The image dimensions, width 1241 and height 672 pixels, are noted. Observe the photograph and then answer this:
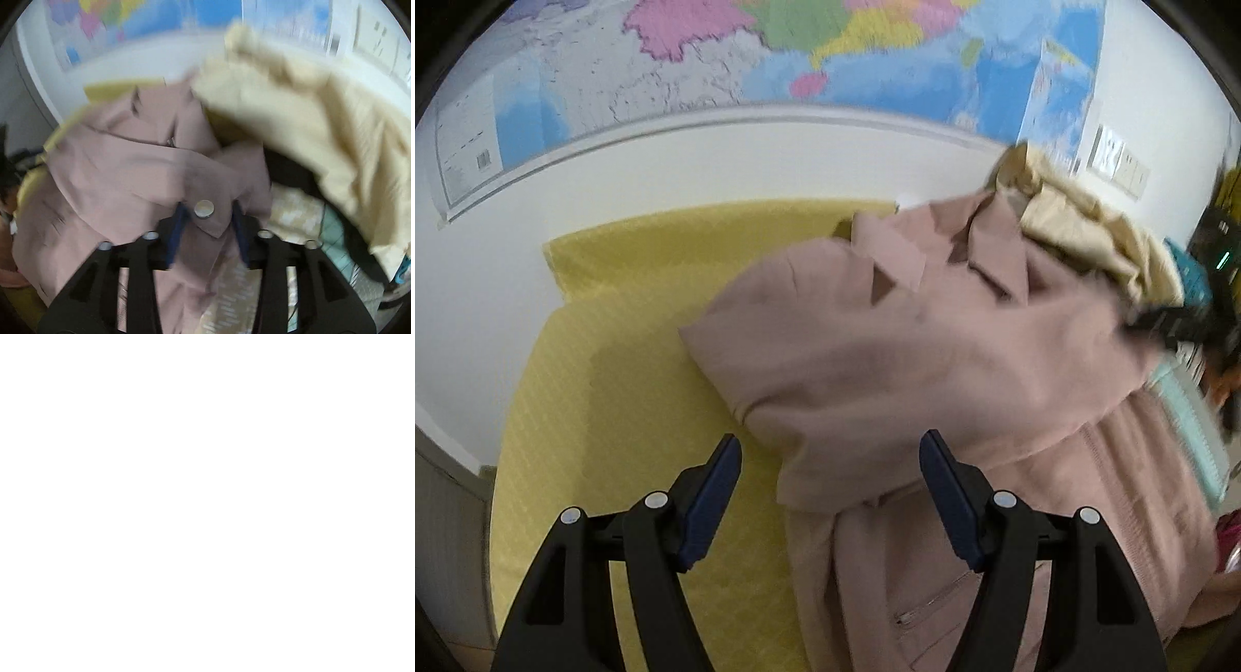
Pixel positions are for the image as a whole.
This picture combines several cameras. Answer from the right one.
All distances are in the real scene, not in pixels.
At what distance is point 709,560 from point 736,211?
0.314 m

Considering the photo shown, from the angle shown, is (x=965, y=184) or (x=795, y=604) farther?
(x=965, y=184)

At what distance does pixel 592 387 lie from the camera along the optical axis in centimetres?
19.6

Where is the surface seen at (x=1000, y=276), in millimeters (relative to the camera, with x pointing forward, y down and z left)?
(299, -83, -182)

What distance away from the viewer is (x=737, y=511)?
15.4 cm

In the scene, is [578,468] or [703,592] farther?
[578,468]

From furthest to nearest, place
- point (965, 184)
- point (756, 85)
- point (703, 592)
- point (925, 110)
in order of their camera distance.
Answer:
point (965, 184) → point (925, 110) → point (756, 85) → point (703, 592)

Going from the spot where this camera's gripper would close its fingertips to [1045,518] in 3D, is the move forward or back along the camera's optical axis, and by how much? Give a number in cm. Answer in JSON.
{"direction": "back", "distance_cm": 6.5}

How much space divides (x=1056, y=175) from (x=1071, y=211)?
0.048m

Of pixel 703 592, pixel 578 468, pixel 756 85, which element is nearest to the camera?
pixel 703 592

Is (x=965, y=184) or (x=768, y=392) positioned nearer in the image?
(x=768, y=392)

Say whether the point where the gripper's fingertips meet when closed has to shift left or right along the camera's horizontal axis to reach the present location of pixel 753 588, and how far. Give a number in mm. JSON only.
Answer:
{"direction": "left", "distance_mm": 37}

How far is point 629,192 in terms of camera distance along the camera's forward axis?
26.3 centimetres

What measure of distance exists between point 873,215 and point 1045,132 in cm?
30.6

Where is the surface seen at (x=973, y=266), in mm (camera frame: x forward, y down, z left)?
(316, -96, -159)

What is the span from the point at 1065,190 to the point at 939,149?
16.7 cm

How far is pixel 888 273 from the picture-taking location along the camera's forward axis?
0.821ft

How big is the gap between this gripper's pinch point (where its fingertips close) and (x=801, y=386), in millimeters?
45

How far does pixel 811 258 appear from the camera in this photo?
241 millimetres

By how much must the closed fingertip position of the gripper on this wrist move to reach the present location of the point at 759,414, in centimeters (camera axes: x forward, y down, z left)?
(3.3, -0.3, 3.6)

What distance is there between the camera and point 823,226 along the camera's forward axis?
0.337 m

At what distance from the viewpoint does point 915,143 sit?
295 mm

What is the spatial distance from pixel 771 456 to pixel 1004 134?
0.440 m

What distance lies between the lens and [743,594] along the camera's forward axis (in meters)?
0.124

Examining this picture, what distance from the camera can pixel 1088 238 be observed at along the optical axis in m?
0.267

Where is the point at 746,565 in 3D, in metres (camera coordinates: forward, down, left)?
(0.134, 0.108, 0.042)

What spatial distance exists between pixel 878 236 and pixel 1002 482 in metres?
0.228
